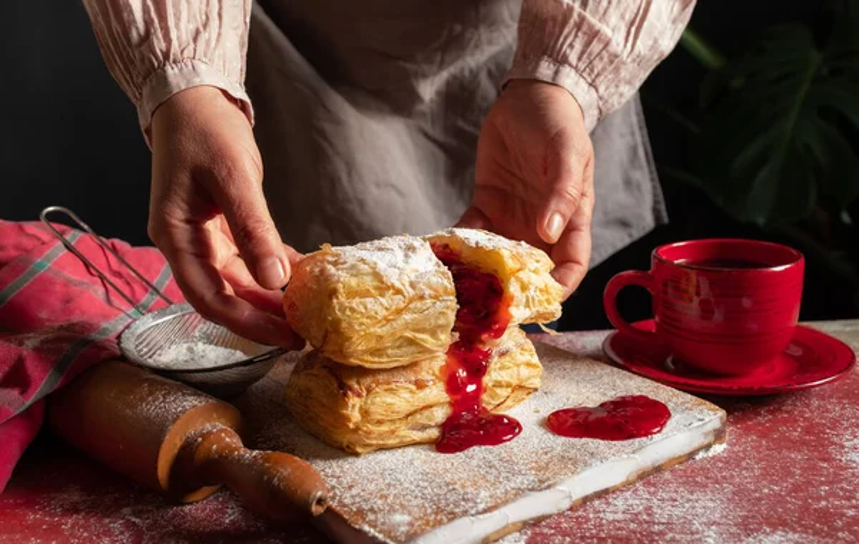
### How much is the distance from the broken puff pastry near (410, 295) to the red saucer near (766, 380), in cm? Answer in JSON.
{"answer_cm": 22.6}

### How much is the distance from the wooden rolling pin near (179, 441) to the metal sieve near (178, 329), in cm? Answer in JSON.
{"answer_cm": 14.4}

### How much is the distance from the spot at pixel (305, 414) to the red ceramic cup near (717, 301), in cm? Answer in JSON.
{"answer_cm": 24.1}

